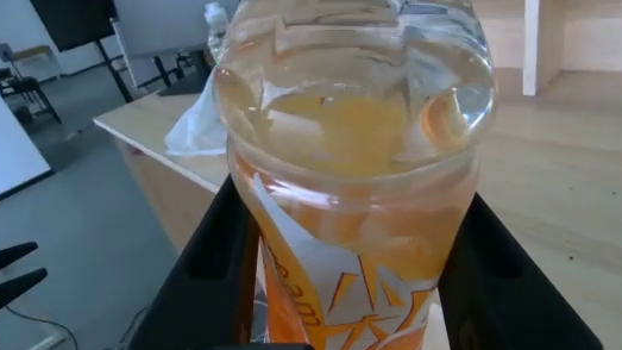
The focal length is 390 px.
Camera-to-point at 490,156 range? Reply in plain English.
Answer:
About 47.7 centimetres from the camera.
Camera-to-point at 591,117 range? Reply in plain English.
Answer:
About 48.6 centimetres from the camera.
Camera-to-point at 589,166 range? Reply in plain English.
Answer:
About 41.4 centimetres from the camera.
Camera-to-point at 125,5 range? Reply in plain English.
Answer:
About 126.9 centimetres from the camera.
